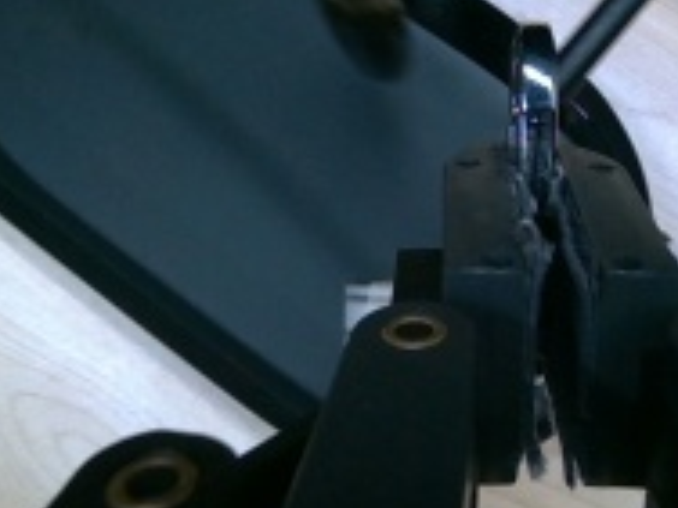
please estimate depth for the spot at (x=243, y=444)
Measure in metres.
0.288 m
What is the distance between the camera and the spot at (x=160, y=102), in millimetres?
301 mm
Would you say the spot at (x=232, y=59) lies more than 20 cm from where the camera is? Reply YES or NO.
YES
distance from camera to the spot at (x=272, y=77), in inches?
11.6 in
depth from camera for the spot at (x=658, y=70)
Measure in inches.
10.8 in
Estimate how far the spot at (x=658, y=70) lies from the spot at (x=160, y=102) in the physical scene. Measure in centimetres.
18.6 cm
